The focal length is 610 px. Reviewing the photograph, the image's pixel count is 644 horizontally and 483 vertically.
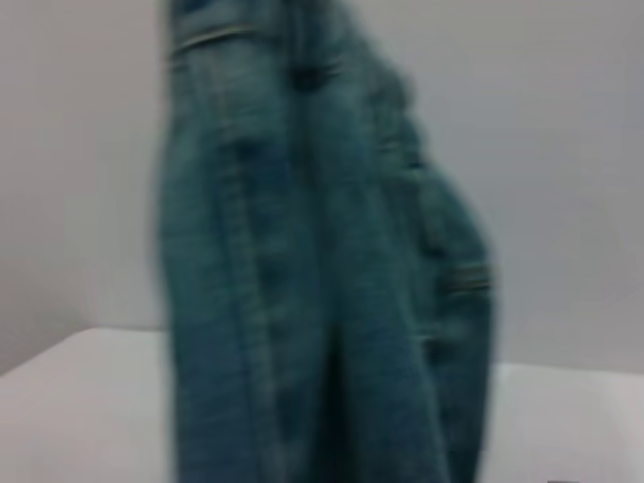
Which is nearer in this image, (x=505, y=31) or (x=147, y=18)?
(x=505, y=31)

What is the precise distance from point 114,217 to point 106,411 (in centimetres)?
18.6

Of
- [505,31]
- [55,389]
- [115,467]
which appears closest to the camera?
[505,31]

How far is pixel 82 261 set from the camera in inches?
25.66

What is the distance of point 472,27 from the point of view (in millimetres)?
336

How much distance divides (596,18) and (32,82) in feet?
1.586

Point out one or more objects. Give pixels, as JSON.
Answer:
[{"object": "hanging denim", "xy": [322, 283]}]

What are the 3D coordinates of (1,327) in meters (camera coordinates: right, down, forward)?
(-0.424, 0.109, 0.797)

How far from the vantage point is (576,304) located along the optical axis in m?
0.377

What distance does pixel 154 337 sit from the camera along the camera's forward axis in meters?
0.632

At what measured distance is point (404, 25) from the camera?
35.5 centimetres

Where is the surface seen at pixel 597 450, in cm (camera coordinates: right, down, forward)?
(14.0, 10.8, 32.1)

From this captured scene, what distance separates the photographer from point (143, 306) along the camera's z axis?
0.633 m

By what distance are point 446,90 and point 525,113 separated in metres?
0.048

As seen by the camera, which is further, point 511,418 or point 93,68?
point 93,68

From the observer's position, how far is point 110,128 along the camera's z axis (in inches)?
21.31

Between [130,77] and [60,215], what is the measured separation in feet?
0.682

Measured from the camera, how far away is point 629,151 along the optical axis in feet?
1.061
